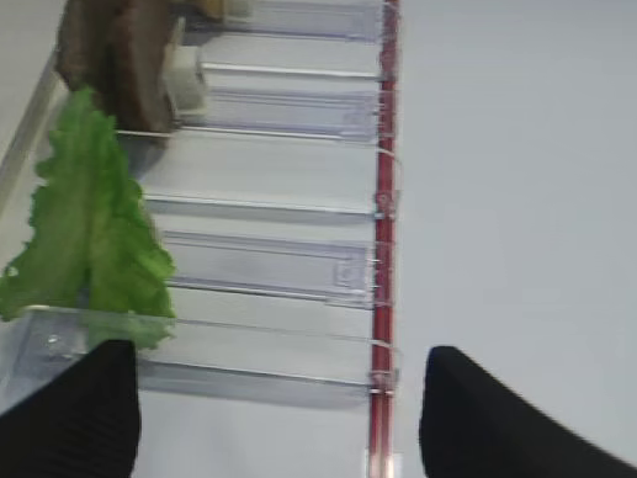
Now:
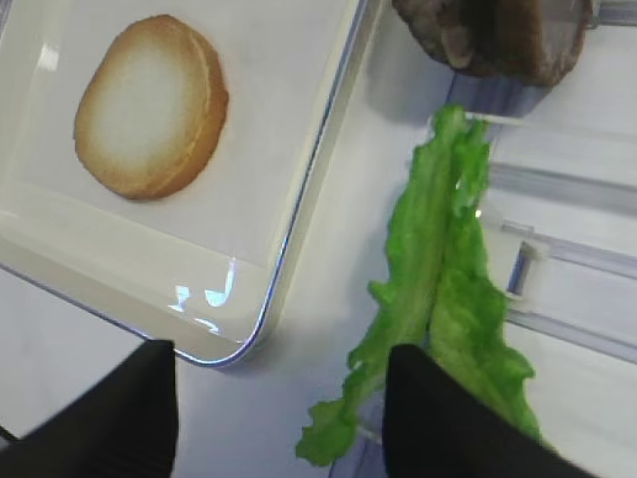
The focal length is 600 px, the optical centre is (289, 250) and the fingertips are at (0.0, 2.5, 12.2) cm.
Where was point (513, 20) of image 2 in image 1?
[123, 76]
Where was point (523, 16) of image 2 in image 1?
[128, 74]
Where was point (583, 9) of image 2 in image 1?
[167, 108]
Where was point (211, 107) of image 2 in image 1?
out of view
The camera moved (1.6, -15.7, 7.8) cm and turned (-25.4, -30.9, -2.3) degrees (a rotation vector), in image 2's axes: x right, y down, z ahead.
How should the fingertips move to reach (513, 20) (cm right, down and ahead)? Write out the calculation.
In image 1: (123, 76)
Lens distortion: small
With the camera's turn undone = (123, 76) rotated by (25.4, 30.9, 2.3) degrees = (477, -290)
Parallax in y = -290 - 20 = -310 px
Pixels from centre = -290 - 250 = -540 px
Depth = (focal length * move down - pixels from centre * move ahead) / parallax = (600 * (-15.7) - (-540) * 7.8) / (-310) = (-9420 - (-4212)) / (-310) = -5208 / (-310) = 16.8 cm
Right of the camera = (x - centre x) * depth / focal length = (513 - 289) * 16.8 / 600 = 6.3 cm
Down from the camera = (y - centre y) * depth / focal length = (20 - 250) * 16.8 / 600 = -6.4 cm
From the fingertips = (right, down, depth) - fingertips = (6.3, -6.4, 16.8) - (0.0, 2.5, 12.2) = (6.3, -8.9, 4.6) cm
Is that point where the fingertips would close? no
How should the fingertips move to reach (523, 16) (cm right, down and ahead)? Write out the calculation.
In image 1: (128, 74)
Lens distortion: small
With the camera's turn undone = (128, 74) rotated by (25.4, 30.9, 2.3) degrees = (484, -295)
Parallax in y = -295 - 16 = -311 px
Pixels from centre = -295 - 250 = -545 px
Depth = (focal length * move down - pixels from centre * move ahead) / parallax = (600 * (-15.7) - (-545) * 7.8) / (-311) = (-9420 - (-4251)) / (-311) = -5169 / (-311) = 16.6 cm
Right of the camera = (x - centre x) * depth / focal length = (523 - 289) * 16.6 / 600 = 6.5 cm
Down from the camera = (y - centre y) * depth / focal length = (16 - 250) * 16.6 / 600 = -6.5 cm
From the fingertips = (right, down, depth) - fingertips = (6.5, -6.5, 16.6) - (0.0, 2.5, 12.2) = (6.5, -9.0, 4.4) cm
Is that point where the fingertips would close? no
